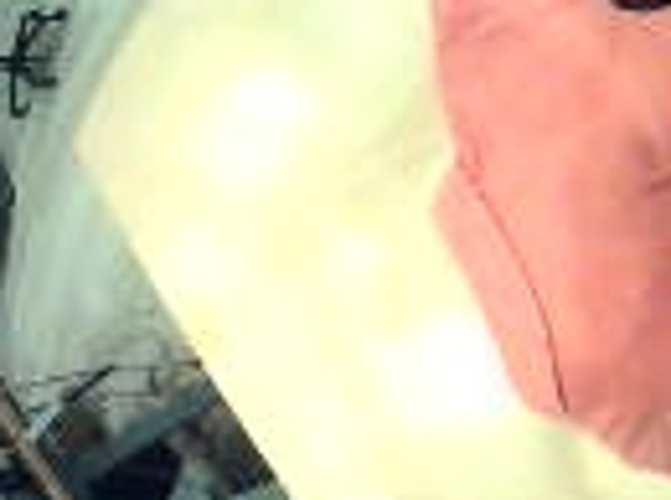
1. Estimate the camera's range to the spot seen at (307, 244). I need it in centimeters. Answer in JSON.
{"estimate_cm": 34.7}
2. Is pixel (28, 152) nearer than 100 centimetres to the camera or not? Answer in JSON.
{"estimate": false}
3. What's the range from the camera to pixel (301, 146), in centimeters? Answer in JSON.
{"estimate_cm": 34.3}
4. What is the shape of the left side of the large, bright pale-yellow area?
Its left side comes to an angular point formed by two fairly straight edges.
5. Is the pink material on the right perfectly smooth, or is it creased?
It is creased, with a thin dark line running down it.
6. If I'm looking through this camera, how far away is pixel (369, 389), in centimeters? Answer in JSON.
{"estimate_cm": 32.6}
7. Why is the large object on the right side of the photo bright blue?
It is not blue; it is pink.
